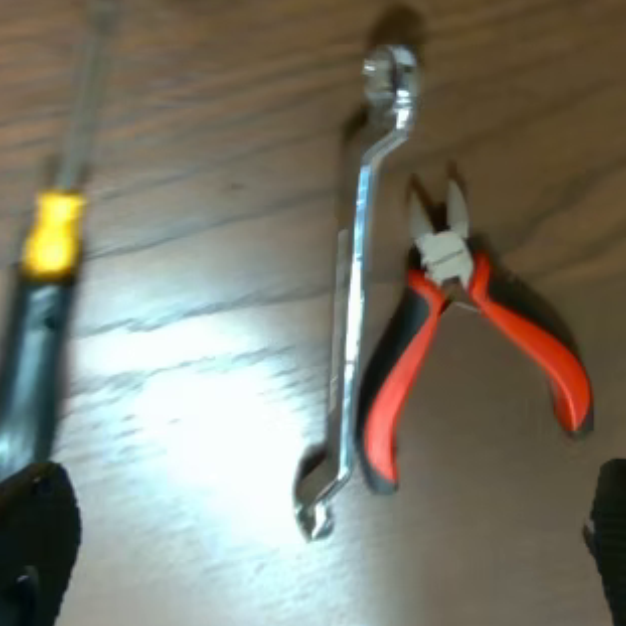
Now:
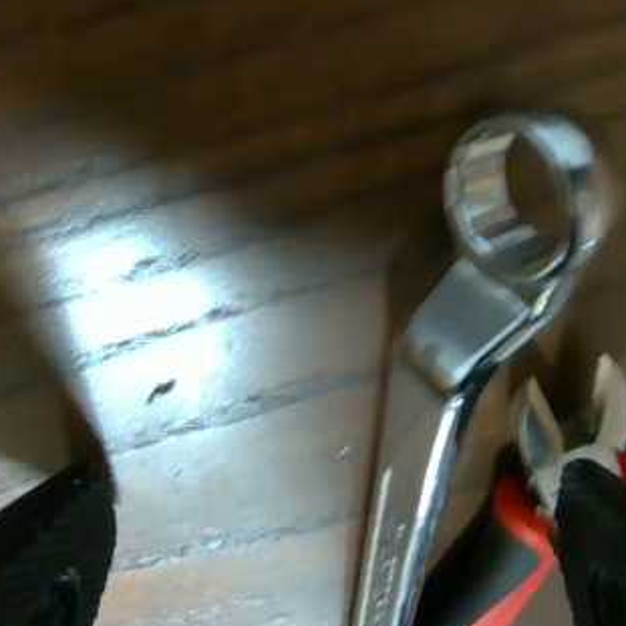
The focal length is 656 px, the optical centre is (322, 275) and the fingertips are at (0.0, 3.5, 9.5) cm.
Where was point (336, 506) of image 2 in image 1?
[319, 282]
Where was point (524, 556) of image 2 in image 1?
[422, 305]
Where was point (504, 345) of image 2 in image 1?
[387, 144]
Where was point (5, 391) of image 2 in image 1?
[162, 181]
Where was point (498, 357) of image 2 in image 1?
[384, 150]
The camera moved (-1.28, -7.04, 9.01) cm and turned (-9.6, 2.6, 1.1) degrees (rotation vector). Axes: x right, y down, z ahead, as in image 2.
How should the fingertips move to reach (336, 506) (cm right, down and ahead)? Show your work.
Same point in image 1: (319, 282)
Lens distortion: small
Corrected for the turn = (319, 282) rotated by (9.6, -2.6, -1.1) degrees = (288, 172)
Shift in y = 172 - 506 = -334 px
Pixels from centre = 172 - 275 = -103 px
Depth = (focal length * move down - pixels from centre * move ahead) / shift = (656 * (-7.04) - (-103) * 9.01) / (-334) = (-4618.24 - (-928.03)) / (-334) = -3690.21 / (-334) = 11.0 cm
Right of the camera = (x - centre x) * depth / focal length = (336 - 322) * 11.0 / 656 = 0.2 cm
Down from the camera = (y - centre y) * depth / focal length = (506 - 275) * 11.0 / 656 = 3.9 cm
Offset = (right, down, depth) - fingertips = (0.2, 3.9, 11.0) - (0.0, 3.5, 9.5) = (0.2, 0.4, 1.5) cm
If I closed now, would that point be between the fingertips? maybe
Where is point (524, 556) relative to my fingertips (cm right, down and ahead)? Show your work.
Same point in image 1: (422, 305)
Lens distortion: small
Corrected for the turn = (422, 305) rotated by (9.6, -2.6, -1.1) degrees = (392, 193)
Shift in y = 193 - 556 = -363 px
Pixels from centre = 193 - 275 = -82 px
Depth = (focal length * move down - pixels from centre * move ahead) / shift = (656 * (-7.04) - (-82) * 9.01) / (-363) = (-4618.24 - (-738.82)) / (-363) = -3879.42 / (-363) = 10.7 cm
Right of the camera = (x - centre x) * depth / focal length = (524 - 322) * 10.7 / 656 = 3.3 cm
Down from the camera = (y - centre y) * depth / focal length = (556 - 275) * 10.7 / 656 = 4.6 cm
Offset = (right, down, depth) - fingertips = (3.3, 4.6, 10.7) - (0.0, 3.5, 9.5) = (3.3, 1.1, 1.2) cm
If I closed now, would that point be between the fingertips? maybe
